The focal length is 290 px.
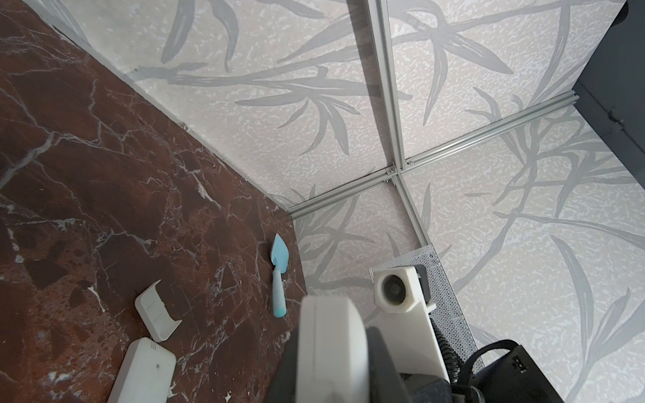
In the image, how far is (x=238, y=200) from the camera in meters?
0.640

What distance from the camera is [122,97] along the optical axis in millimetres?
410

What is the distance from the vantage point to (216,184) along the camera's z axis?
1.869 ft

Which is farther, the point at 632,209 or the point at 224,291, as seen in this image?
the point at 632,209

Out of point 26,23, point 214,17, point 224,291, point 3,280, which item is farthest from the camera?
point 224,291

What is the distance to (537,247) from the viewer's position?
755 mm

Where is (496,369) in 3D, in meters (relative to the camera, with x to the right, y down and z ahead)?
(0.151, 0.134, 0.252)

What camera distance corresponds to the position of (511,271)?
75.7 centimetres

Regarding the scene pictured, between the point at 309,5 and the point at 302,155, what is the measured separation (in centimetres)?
37.6

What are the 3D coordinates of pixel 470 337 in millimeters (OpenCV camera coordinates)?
(355, 300, 697)

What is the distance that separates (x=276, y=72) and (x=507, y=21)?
0.484 m

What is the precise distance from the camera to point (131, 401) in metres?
0.285

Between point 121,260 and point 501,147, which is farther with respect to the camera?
point 501,147

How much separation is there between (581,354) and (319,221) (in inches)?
28.92

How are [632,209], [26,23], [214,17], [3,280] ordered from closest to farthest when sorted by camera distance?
[3,280] < [26,23] < [214,17] < [632,209]

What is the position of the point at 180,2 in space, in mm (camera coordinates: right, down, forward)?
(-195, -258, 395)

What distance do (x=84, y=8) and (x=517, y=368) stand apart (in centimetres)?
60.4

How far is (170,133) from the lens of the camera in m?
0.486

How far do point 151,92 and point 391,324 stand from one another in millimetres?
503

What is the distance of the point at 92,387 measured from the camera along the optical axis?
0.902ft

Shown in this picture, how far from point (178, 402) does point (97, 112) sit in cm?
33.0

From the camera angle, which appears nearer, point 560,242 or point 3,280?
point 3,280

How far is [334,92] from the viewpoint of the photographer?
0.608 m
